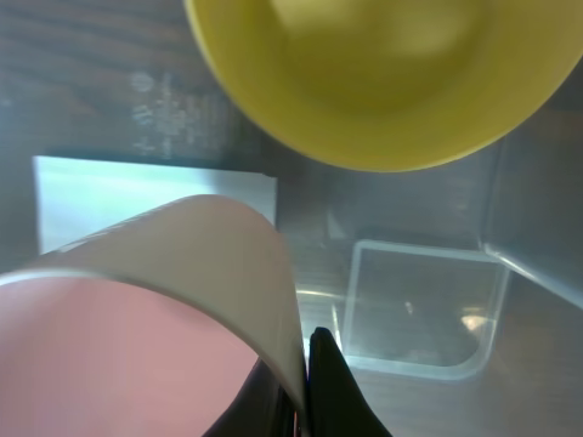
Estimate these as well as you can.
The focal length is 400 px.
Is pixel column 249, row 410 in excess of 2.7 cm from the lens?
(A) No
(B) Yes
(B) Yes

What's the z-distance of pixel column 465, row 74 from the camera?
(A) 34.3 cm
(B) 74.3 cm
(C) 15.8 cm
(C) 15.8 cm

How far is pixel column 498, row 206 away from pixel column 249, row 410?
(A) 16.8 cm
(B) 7.8 cm
(A) 16.8 cm

Which lies at a shorter distance from the camera: pixel column 236, row 21 or pixel column 498, row 206?
(A) pixel column 498, row 206
(B) pixel column 236, row 21
(B) pixel column 236, row 21

Has pixel column 52, row 137 got more than 47 cm of space between it and the camera?
(A) No
(B) Yes
(A) No

